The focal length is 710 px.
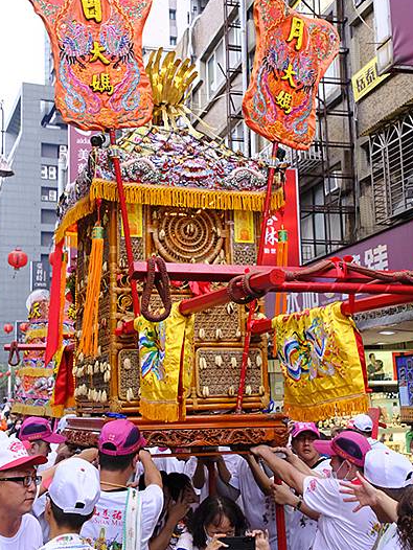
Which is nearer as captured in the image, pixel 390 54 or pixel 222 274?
pixel 222 274

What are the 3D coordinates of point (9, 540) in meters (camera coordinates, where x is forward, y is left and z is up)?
(2.93, 0.82, -1.10)

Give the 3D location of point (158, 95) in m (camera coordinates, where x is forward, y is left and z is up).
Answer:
(5.89, 0.40, 1.49)

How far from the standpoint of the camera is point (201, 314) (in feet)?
17.4

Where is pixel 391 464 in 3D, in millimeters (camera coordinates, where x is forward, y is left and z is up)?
(3116, -821, -842)

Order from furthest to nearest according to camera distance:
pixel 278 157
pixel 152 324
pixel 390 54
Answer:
pixel 390 54
pixel 278 157
pixel 152 324

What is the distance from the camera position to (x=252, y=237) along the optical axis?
5.56 meters

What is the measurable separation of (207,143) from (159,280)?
1.91m

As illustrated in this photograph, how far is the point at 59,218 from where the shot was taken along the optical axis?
627 centimetres

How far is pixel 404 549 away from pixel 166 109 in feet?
14.2

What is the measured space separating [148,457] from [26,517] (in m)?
0.98

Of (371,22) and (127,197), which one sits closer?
(127,197)

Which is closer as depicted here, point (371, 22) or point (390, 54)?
point (390, 54)

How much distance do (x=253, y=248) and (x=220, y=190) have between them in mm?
552

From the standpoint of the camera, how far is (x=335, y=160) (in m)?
13.7

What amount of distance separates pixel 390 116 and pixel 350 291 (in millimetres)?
8648

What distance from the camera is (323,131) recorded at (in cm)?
1382

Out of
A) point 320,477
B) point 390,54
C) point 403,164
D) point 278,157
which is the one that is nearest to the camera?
point 320,477

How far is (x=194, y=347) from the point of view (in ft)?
17.0

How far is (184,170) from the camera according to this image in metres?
5.24

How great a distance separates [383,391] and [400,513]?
36.4 ft

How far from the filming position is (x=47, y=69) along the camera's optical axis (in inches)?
2676

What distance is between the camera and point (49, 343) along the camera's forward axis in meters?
6.29
